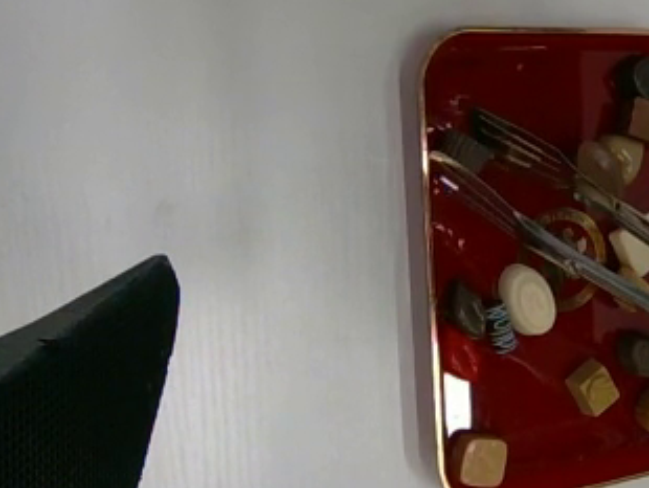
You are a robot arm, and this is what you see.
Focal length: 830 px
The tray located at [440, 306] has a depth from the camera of 0.406 meters.
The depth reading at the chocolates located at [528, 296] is 0.408 meters.
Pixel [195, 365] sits 0.379 meters from the camera.
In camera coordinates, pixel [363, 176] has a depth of 0.395 meters.
